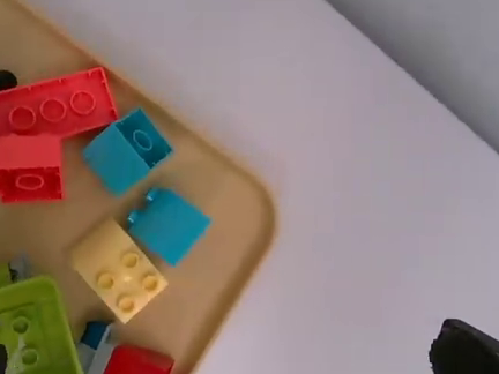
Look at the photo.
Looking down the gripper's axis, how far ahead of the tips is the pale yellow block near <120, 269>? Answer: About 12.4 centimeters
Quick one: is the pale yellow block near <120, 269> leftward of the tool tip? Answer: Yes
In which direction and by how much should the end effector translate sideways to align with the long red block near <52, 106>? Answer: Left: 8.6 centimeters
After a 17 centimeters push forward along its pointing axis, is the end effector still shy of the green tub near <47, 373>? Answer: No
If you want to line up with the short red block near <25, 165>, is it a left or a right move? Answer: Left
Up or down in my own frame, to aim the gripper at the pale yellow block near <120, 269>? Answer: Down
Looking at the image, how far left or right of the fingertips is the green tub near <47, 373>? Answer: Left: 7.9 centimeters
